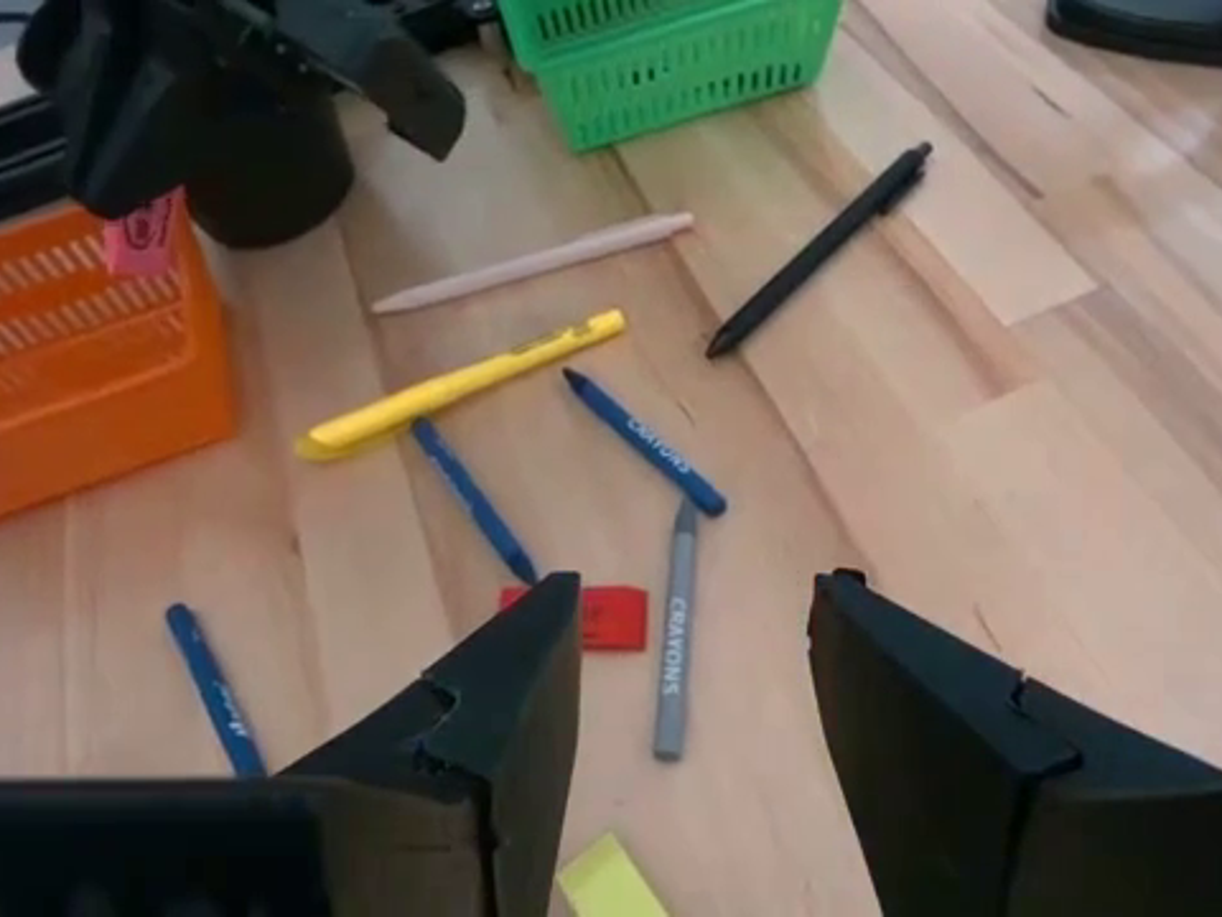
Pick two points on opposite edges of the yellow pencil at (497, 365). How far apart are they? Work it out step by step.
True size ≈ 13.9 cm
Edge pixels: (297, 455), (619, 312)
Size in pixels = √((619 - 297)² + (455 - 312)²) = 352 px
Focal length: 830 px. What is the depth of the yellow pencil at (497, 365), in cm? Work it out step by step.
Distance = focal length · true size / size in pixels = 830 · 13.9 / 352 = 32.8 cm
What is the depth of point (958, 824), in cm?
7.0
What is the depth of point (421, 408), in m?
0.33
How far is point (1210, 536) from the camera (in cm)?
26.1
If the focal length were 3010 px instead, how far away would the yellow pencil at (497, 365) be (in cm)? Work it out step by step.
Distance = focal length · true size / size in pixels = 3010 · 13.9 / 352 = 118.9 cm
